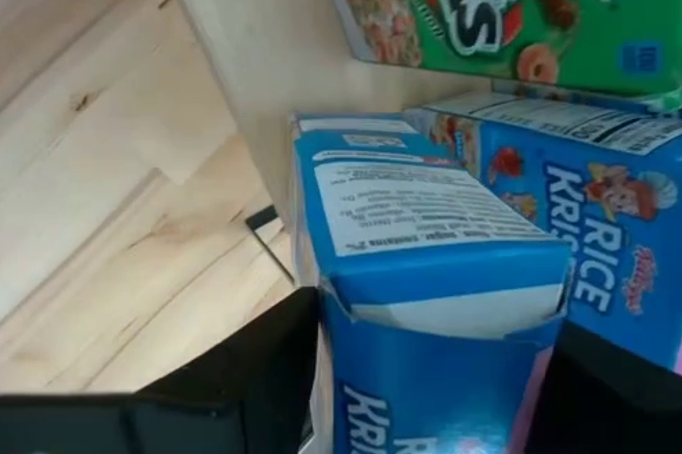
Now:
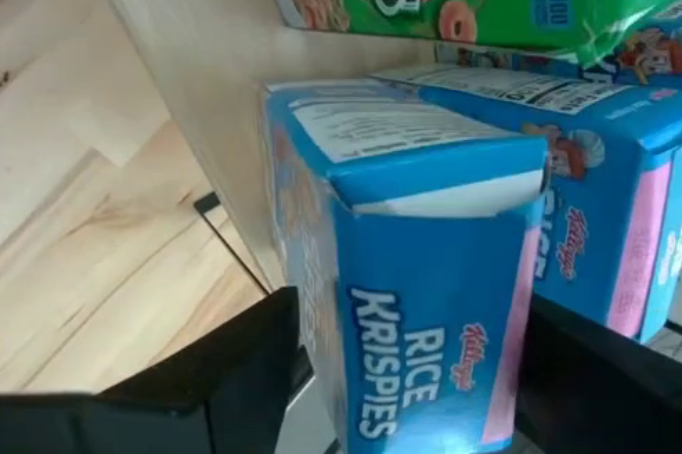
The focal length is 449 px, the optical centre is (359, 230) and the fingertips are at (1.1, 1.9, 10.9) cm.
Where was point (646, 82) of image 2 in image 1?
out of view
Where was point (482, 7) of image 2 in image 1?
[565, 53]
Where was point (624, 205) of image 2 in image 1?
out of view
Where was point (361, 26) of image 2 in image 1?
[434, 63]
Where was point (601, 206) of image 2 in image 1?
[671, 247]
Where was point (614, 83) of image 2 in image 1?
out of view
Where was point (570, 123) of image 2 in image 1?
[639, 164]
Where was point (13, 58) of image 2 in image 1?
[92, 84]
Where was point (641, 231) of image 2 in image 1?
out of view
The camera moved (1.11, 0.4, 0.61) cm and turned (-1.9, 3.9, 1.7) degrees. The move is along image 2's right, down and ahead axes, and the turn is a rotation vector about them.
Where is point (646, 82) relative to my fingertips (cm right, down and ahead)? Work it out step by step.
Match in image 1: out of view, so can't triangulate
Depth ~ 13.6 cm
Right of the camera ~ 8.8 cm
Down from the camera ~ -4.6 cm
Offset = (right, down, depth) - fingertips = (8.8, -4.6, 13.6) - (1.1, 1.9, 10.9) = (7.7, -6.5, 2.7) cm
If I closed now, would that point be between the fingertips? no
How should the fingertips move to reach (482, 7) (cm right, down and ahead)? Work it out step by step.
Match in image 1: (565, 53)
Lens distortion: small
Without the rotation = (565, 53) rotated by (1.9, -3.9, -1.7) degrees = (526, 35)
Shift in x = 526 - 482 = 44 px
Pixels from centre = 526 - 359 = 167 px
Depth = (focal length * move right - pixels from centre * move ahead) / shift = (449 * 1.11 - 167 * 0.61) / 44 = (498.39 - 101.87) / 44 = 396.52 / 44 = 9.0 cm
Right of the camera = (x - centre x) * depth / focal length = (482 - 359) * 9.0 / 449 = 2.5 cm
Down from the camera = (y - centre y) * depth / focal length = (7 - 230) * 9.0 / 449 = -4.5 cm
Offset = (right, down, depth) - fingertips = (2.5, -4.5, 9.0) - (1.1, 1.9, 10.9) = (1.4, -6.4, -1.9) cm
If I closed now, would that point be between the fingertips? no
